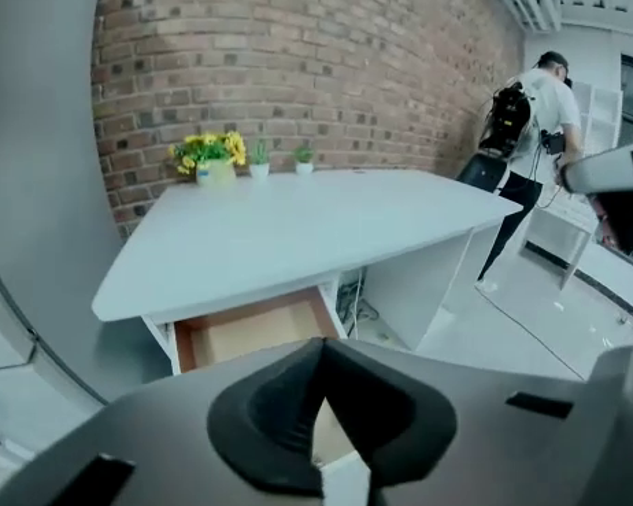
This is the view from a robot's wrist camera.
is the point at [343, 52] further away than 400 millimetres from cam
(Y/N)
Y.
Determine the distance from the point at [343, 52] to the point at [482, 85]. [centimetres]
128.8 centimetres.
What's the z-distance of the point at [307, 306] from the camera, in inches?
19.6 inches.
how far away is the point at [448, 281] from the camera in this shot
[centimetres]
66.4 centimetres.
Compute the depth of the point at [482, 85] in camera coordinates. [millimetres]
994 millimetres.
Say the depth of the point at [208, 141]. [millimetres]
508 millimetres.
